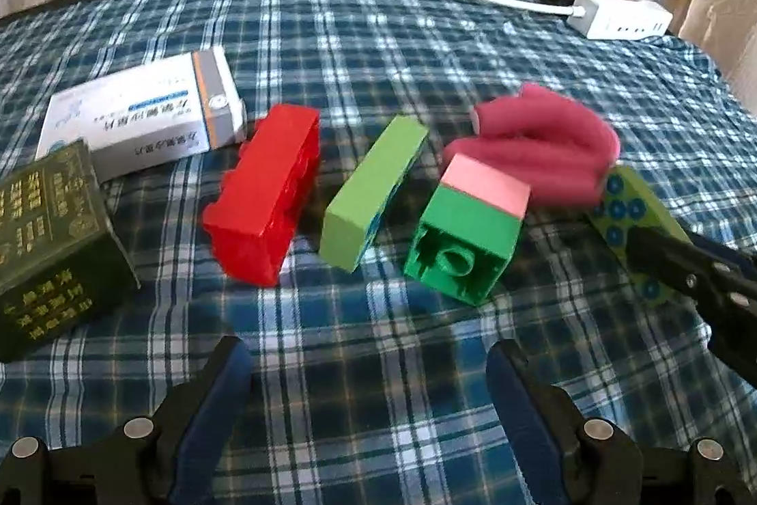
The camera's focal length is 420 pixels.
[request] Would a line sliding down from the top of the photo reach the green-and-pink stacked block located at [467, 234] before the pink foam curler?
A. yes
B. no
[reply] B
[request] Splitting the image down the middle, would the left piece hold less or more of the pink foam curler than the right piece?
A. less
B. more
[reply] A
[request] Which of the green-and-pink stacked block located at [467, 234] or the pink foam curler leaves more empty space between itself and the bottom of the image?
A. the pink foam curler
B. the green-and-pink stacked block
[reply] A
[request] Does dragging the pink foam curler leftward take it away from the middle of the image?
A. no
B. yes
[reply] A
